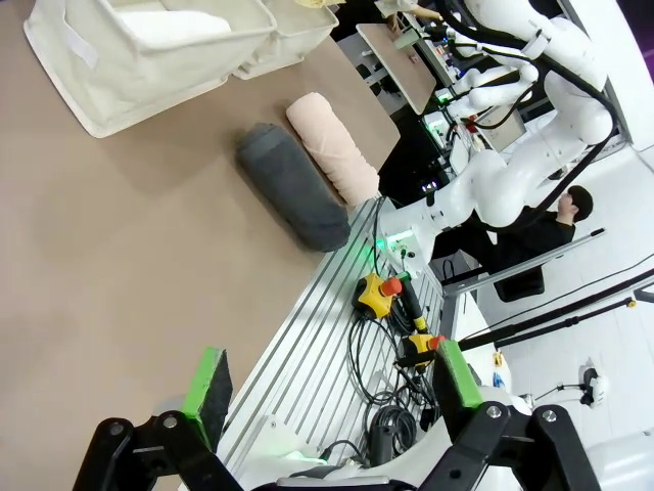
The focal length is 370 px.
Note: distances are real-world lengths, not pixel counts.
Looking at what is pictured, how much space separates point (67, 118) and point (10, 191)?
0.113m

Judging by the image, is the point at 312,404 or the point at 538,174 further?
the point at 538,174

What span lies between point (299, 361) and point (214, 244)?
315 mm

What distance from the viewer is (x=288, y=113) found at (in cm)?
62.2

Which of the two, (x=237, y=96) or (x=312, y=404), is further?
(x=312, y=404)

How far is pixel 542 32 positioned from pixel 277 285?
21.21 inches

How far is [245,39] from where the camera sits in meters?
0.413

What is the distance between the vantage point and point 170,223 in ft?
1.265

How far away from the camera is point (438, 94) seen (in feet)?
7.182

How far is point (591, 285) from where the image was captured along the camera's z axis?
2.354m

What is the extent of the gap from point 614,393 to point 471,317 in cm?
143.5

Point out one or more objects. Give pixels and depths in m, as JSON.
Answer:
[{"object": "white rolled towel", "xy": [169, 24], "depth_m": 0.380}]

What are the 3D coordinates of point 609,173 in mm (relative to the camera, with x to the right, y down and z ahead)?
(3208, -885, 3274)

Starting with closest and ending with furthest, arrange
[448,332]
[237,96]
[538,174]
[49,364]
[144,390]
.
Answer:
1. [49,364]
2. [144,390]
3. [237,96]
4. [538,174]
5. [448,332]

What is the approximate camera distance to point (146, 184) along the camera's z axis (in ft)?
1.235

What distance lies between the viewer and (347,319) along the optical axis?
31.51 inches

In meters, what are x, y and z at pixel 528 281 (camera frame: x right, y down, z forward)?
(1.433, 0.215, 2.362)

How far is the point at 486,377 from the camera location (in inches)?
46.32
